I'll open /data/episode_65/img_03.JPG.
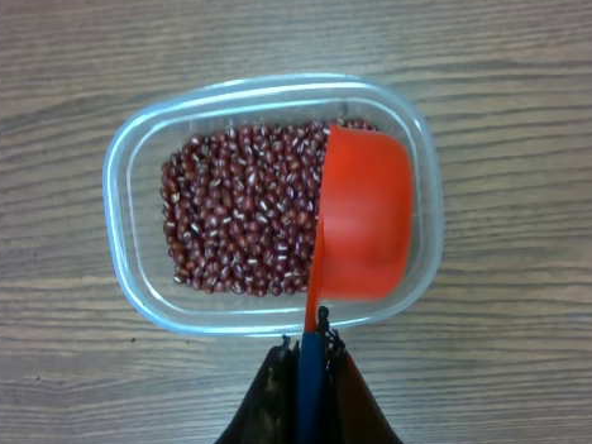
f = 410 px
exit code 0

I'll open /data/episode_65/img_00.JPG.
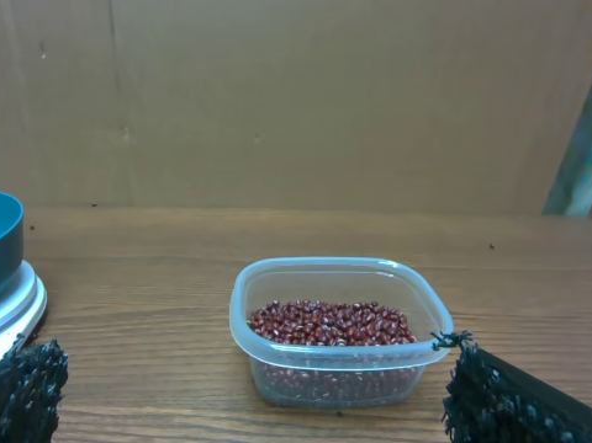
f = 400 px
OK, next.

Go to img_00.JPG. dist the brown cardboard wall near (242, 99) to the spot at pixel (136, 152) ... 18 cm
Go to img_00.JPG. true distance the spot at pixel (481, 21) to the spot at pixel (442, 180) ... 22 cm
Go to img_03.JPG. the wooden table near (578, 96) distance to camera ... 24 cm
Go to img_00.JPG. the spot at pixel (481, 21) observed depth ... 54 cm
